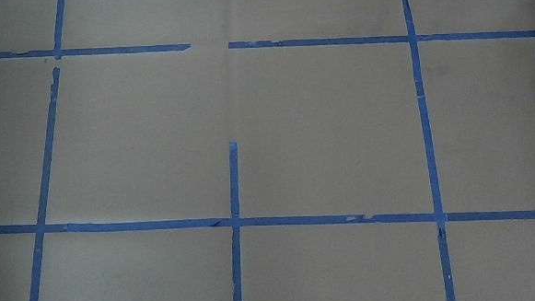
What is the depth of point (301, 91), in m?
0.85
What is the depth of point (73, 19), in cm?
91.0
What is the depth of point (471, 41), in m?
0.87
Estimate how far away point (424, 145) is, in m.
0.81
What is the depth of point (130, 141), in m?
0.83
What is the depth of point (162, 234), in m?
0.78
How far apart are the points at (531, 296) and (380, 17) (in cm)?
38.8
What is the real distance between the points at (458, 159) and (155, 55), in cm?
41.4
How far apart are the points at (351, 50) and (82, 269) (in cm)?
44.3
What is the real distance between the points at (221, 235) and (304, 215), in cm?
10.3
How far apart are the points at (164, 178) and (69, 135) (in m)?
0.14
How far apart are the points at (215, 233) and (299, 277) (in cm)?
11.1
